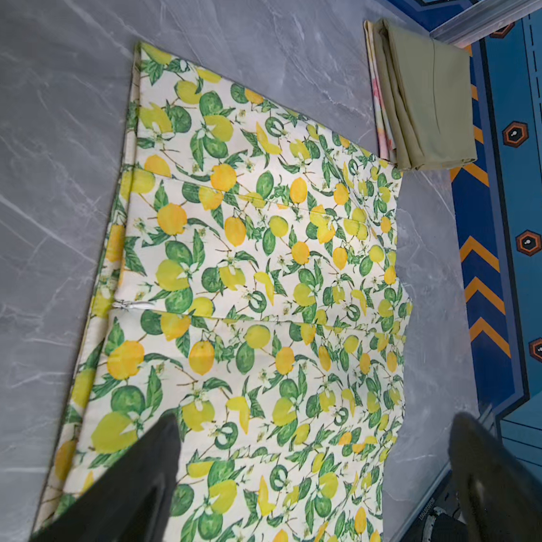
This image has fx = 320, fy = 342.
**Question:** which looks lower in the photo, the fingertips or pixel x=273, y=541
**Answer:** pixel x=273, y=541

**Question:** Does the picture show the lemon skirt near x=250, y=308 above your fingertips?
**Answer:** yes

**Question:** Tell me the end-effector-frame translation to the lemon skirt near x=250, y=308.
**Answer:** left by 0.058 meters / down by 0.090 meters / forward by 0.180 meters

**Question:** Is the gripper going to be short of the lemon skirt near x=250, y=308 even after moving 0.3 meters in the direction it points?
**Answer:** no

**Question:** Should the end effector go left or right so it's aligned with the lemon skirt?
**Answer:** left

